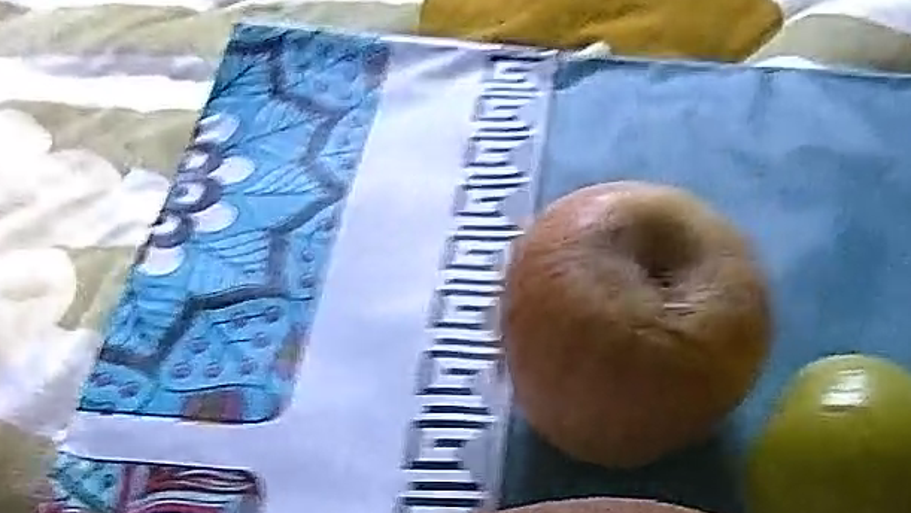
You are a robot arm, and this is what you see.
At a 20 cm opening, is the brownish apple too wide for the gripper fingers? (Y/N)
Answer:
N.
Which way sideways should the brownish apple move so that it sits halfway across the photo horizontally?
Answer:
Left.
